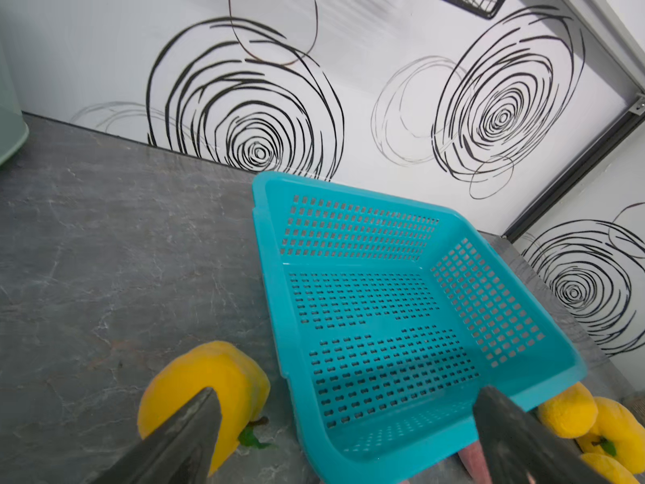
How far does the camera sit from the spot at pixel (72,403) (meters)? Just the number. 0.201
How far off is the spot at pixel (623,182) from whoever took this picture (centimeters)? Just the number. 58.3
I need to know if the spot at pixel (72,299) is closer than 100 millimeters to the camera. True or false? false
